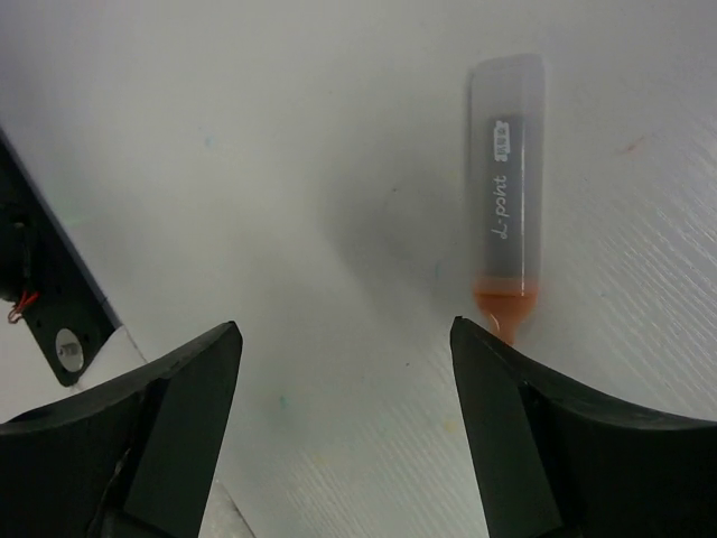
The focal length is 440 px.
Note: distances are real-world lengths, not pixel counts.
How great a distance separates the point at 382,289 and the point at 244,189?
0.280 feet

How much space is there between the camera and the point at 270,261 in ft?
0.693

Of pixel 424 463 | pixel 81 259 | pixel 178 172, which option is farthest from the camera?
pixel 81 259

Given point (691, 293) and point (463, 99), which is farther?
point (463, 99)

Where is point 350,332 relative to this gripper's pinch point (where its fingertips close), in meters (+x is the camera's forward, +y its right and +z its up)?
(0.045, 0.001, -0.007)

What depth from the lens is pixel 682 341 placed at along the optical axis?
0.134m

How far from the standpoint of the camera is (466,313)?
0.167 meters

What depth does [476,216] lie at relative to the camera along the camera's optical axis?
160 millimetres

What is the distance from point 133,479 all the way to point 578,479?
2.95 inches

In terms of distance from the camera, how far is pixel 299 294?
205mm

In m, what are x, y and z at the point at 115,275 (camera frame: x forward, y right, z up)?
(0.275, -0.153, -0.002)

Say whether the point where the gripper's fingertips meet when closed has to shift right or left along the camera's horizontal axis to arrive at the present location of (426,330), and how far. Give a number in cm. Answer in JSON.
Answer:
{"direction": "right", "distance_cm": 3.1}

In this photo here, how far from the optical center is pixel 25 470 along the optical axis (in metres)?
0.055

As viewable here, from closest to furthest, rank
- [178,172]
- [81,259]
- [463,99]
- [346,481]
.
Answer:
[463,99] < [346,481] < [178,172] < [81,259]

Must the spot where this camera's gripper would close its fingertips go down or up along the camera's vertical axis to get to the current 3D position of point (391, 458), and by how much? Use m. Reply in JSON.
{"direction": "down", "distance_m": 0.062}

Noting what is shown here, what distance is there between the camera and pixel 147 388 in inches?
3.50

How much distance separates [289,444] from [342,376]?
0.174 feet

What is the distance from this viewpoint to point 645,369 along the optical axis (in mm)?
140

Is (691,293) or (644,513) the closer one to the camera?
(644,513)

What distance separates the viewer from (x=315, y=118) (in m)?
0.188

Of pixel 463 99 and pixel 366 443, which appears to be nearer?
pixel 463 99

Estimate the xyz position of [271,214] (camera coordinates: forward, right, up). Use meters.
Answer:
(0.207, -0.042, 0.027)

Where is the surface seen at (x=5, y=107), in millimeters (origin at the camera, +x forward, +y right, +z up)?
(313, -254, 118)

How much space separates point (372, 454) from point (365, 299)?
0.070 metres

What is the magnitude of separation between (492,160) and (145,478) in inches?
5.39

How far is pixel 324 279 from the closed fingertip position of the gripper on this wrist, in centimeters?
5.2

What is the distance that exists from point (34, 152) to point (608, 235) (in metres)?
0.352
